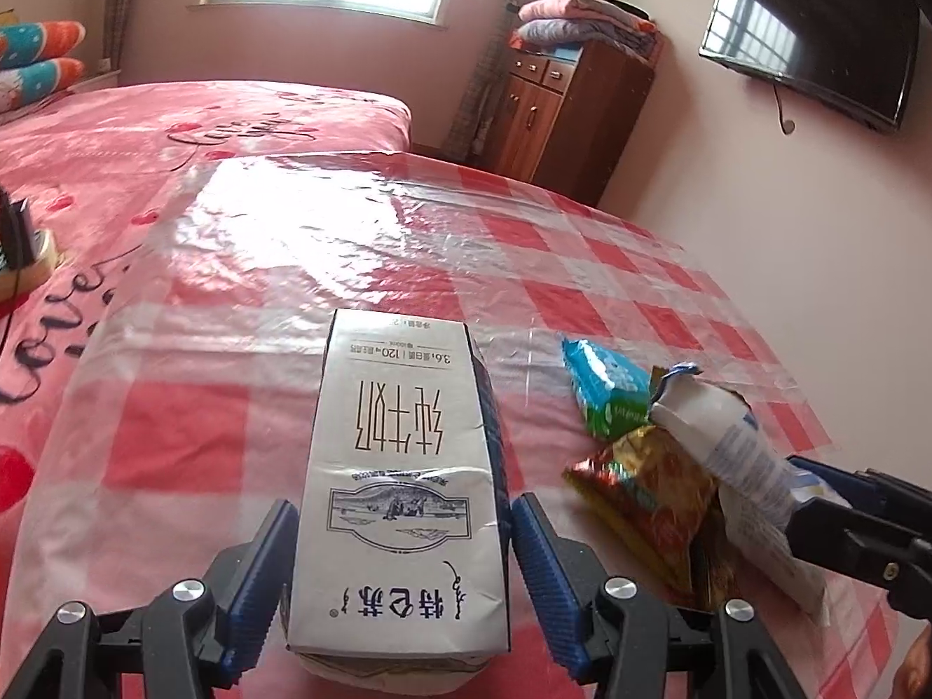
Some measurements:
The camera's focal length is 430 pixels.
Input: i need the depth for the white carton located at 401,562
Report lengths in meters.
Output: ~0.101 meters
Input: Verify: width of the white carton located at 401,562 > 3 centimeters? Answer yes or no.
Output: yes
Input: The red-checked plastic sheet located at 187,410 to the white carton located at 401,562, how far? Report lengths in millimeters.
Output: ~115 millimeters
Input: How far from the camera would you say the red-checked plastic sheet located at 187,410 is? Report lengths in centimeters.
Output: ~16.3 centimeters
